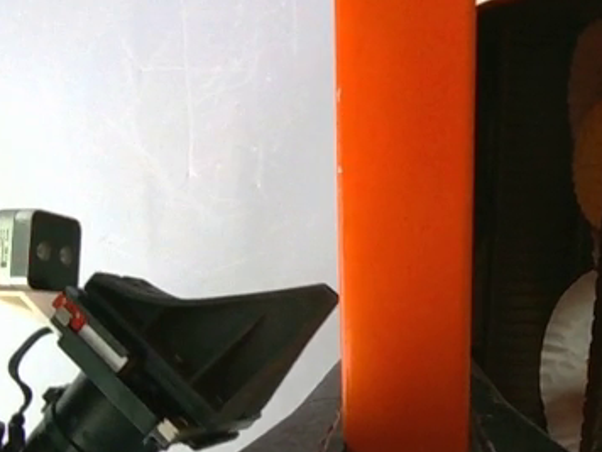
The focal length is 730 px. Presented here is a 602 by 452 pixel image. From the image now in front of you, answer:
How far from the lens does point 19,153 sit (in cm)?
71.9

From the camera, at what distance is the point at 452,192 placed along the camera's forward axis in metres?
0.087

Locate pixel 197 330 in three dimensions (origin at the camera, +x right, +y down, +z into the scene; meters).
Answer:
(-0.050, 0.052, 0.371)

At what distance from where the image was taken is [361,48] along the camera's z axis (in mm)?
86

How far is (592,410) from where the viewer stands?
8.05 inches

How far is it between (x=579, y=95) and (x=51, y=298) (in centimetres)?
27.2

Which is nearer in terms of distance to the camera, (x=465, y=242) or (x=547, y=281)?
(x=465, y=242)

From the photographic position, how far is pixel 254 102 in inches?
28.30

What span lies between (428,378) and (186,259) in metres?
0.661

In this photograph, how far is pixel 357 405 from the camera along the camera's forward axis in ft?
0.304

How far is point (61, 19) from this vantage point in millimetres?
703

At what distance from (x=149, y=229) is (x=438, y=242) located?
0.665m

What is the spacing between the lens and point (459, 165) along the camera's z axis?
8.6 centimetres

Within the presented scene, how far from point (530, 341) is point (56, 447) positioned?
0.763 ft

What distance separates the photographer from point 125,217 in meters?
0.731

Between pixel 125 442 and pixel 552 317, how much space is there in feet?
0.698

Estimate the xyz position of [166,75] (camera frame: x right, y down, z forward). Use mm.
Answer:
(-121, -138, 713)

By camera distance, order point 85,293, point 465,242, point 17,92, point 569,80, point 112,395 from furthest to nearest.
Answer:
1. point 17,92
2. point 85,293
3. point 112,395
4. point 569,80
5. point 465,242

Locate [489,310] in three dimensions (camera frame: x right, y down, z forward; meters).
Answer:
(0.082, 0.036, 0.307)

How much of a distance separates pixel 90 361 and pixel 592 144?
0.246 metres

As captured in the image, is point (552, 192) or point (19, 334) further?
point (19, 334)

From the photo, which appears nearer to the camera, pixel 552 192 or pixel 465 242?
pixel 465 242

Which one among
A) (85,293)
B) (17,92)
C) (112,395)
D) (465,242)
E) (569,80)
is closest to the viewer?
(465,242)
